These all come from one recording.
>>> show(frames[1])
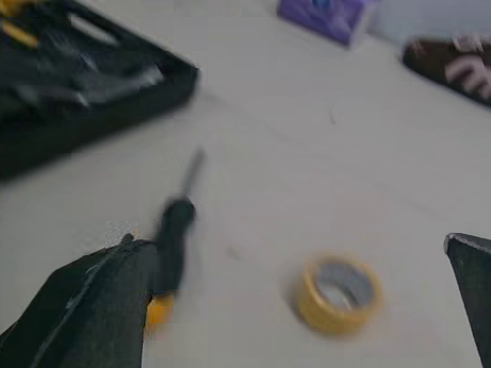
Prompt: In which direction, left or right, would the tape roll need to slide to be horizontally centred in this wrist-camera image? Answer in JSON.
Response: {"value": "left"}

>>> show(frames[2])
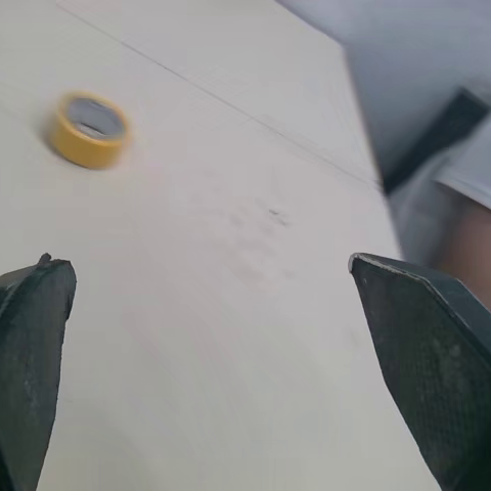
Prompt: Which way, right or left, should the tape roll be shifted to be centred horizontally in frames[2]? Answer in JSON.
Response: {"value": "right"}

